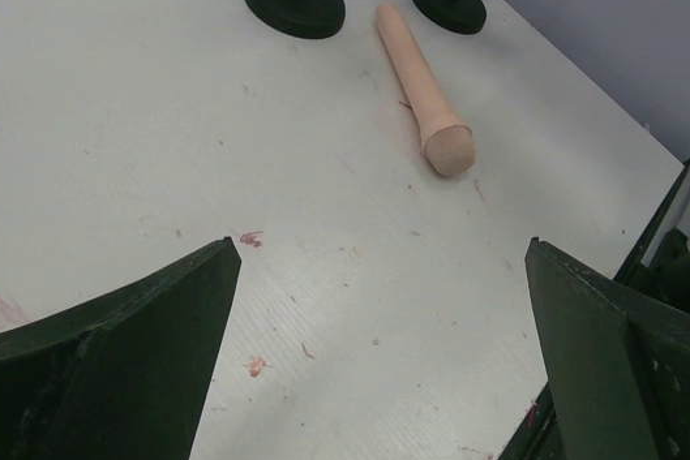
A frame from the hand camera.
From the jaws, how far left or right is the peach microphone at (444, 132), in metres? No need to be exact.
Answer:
0.04 metres to the right
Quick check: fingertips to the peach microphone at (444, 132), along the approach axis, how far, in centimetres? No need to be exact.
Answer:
26 centimetres
